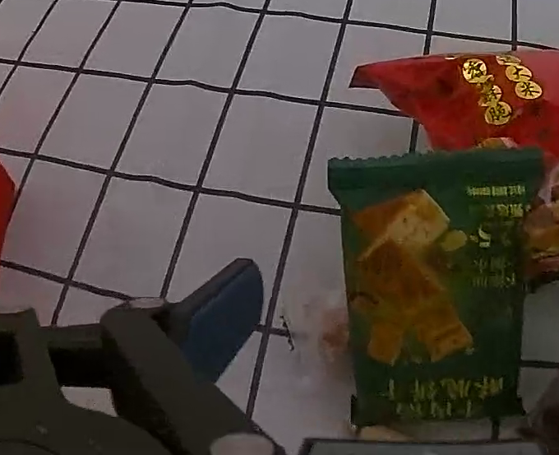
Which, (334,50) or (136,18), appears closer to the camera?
(334,50)

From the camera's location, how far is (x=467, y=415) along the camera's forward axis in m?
0.169

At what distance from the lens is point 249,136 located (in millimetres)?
238

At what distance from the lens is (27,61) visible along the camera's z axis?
271 mm

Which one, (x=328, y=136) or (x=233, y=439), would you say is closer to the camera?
(x=233, y=439)

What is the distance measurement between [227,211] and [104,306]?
0.057 metres

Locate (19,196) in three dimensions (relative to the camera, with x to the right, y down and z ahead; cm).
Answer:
(-10.7, -0.9, 23.7)

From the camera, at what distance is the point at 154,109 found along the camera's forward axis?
24.9 cm

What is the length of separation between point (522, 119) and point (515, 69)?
0.019 meters

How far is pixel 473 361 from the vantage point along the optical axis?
0.160m

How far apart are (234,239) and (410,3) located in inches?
5.36

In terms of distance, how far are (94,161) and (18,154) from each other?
0.125 feet

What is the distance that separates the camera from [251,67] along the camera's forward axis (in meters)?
0.254

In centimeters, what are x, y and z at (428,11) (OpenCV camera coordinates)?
(6.5, -9.6, 25.8)

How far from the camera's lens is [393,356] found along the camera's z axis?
0.536 feet

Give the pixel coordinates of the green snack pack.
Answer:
(435, 281)

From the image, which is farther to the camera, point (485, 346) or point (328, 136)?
point (328, 136)

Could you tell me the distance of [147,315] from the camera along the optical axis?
0.102 meters
